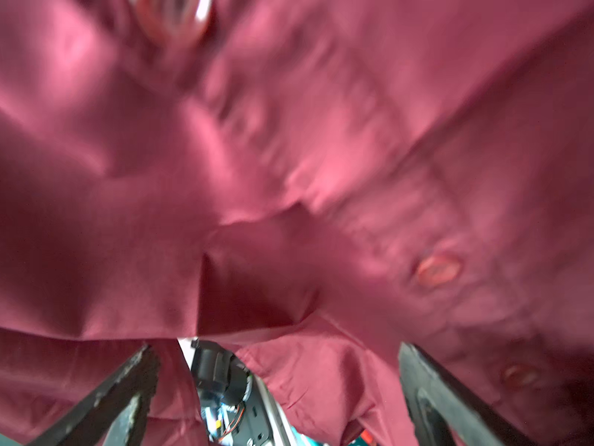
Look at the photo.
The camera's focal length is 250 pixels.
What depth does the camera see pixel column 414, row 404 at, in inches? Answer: Around 3.5 inches
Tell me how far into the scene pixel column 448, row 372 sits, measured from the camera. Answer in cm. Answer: Around 8.3 centimetres
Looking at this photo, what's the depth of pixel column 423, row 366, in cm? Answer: Around 8.6 centimetres
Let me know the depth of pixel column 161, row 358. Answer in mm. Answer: Around 140 millimetres
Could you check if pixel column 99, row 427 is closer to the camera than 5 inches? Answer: Yep
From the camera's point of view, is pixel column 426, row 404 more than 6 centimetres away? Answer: Yep
